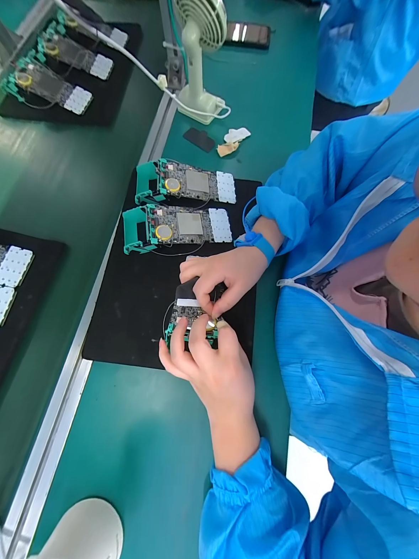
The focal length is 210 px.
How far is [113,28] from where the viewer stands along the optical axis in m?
0.478

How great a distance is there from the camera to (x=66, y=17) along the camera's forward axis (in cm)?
45.2

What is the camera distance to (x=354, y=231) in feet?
0.848

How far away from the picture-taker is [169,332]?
0.887 feet

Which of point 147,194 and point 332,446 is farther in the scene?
point 147,194

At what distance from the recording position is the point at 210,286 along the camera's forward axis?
0.858ft

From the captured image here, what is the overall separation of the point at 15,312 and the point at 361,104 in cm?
101.0

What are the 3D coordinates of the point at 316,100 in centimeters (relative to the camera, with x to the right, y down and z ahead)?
(32.0, -53.3, 62.0)

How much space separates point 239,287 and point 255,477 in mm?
201

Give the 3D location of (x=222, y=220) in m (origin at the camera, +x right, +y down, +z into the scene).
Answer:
(0.022, -0.103, 0.363)

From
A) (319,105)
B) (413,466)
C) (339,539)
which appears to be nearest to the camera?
(413,466)

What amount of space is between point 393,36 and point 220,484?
1.006 metres

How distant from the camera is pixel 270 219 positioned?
1.008 ft

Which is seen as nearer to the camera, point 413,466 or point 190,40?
point 413,466

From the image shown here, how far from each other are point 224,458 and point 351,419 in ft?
0.469

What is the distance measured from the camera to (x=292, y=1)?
1.690 ft

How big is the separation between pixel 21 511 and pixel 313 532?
0.349 meters

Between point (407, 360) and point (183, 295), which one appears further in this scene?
point (183, 295)

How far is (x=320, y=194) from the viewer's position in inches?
11.80

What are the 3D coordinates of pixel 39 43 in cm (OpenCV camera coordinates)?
(-35.7, -49.4, 43.6)

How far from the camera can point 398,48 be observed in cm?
54.1

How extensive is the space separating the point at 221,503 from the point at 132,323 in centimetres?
23.7

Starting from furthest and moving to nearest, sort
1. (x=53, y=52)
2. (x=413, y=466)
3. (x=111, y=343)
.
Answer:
(x=53, y=52) > (x=111, y=343) > (x=413, y=466)
